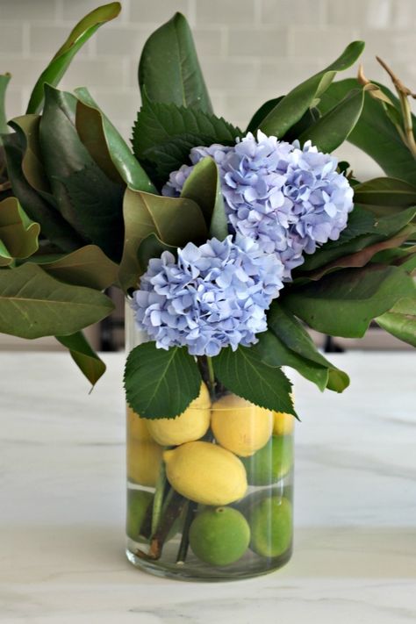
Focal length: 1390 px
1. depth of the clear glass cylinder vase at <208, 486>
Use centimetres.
It's about 123.7 centimetres away.
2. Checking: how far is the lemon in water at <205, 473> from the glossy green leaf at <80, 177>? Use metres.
approx 0.282 metres
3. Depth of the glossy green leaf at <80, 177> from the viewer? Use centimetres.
About 120.3 centimetres from the camera.
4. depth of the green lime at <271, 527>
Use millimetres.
Roughly 1287 millimetres from the viewpoint.
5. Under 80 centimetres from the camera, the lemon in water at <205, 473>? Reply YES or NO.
NO
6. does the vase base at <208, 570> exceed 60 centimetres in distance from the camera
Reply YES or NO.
YES
